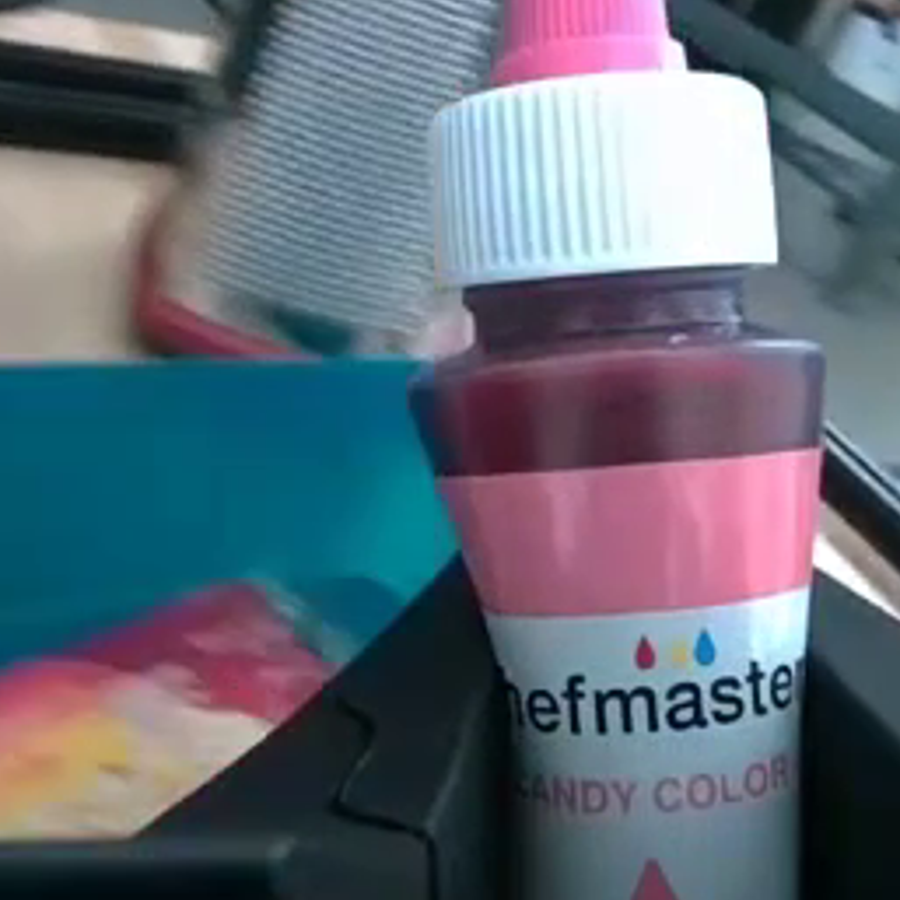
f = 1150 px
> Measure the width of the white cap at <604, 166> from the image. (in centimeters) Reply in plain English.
In reality, the white cap at <604, 166> is 1.3cm wide.
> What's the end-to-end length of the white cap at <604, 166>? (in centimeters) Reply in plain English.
A ruler laid along the white cap at <604, 166> would read about 2.5cm.
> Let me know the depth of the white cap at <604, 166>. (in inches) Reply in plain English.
Looking through the camera, the white cap at <604, 166> is about 3.1in away.
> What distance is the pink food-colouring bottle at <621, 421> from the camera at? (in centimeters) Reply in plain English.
The pink food-colouring bottle at <621, 421> sits 7.6cm from the camera.
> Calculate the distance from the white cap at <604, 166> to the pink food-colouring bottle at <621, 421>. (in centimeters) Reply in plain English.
The real-world distance between the white cap at <604, 166> and the pink food-colouring bottle at <621, 421> is approximately 1.8cm.
